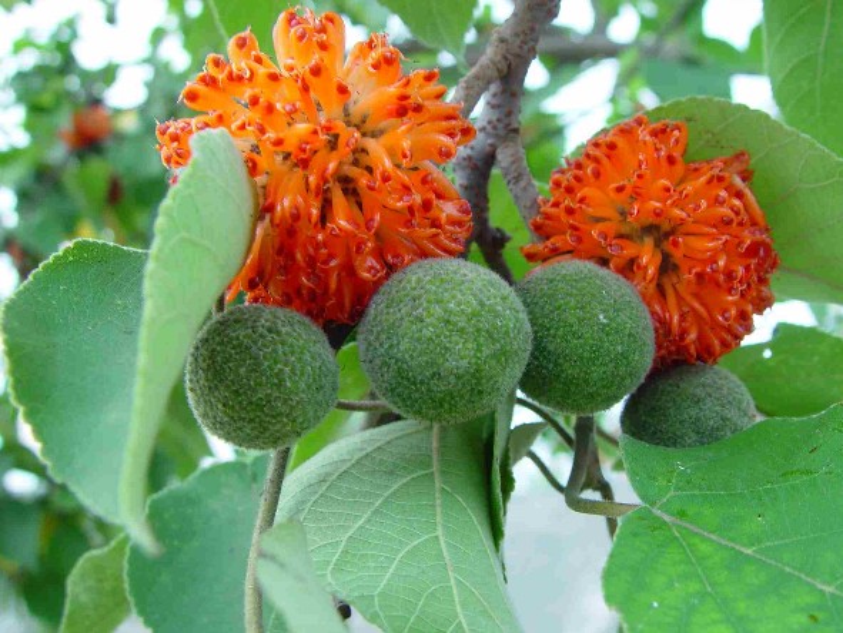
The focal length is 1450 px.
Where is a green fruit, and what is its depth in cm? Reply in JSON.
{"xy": [444, 341], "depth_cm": 17.2}
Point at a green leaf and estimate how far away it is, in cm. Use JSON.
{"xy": [183, 295], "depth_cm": 14.2}
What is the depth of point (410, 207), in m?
0.180
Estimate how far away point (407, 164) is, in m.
0.182
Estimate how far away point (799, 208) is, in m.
0.213
